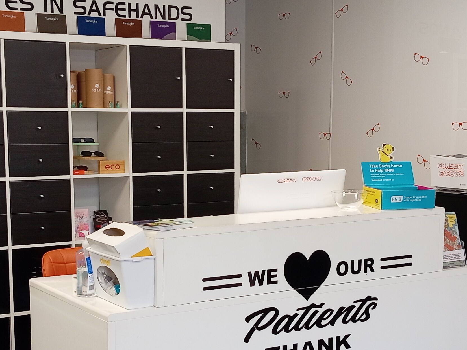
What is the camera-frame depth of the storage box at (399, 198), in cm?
353.3
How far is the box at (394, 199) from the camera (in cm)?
353.3
